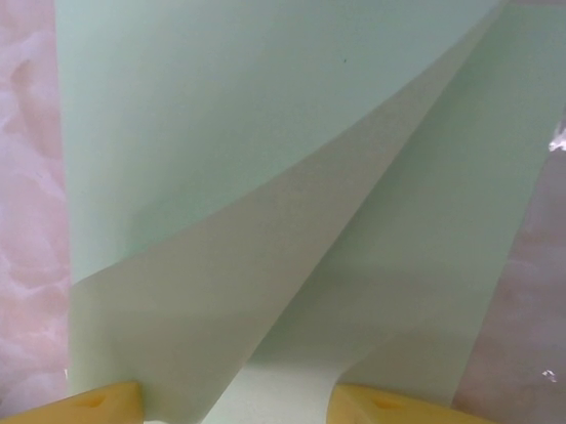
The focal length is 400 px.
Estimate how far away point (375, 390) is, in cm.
8.3
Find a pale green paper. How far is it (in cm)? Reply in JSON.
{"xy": [389, 310], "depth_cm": 7.8}
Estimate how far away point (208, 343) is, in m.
0.093
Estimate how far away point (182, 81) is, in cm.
8.0
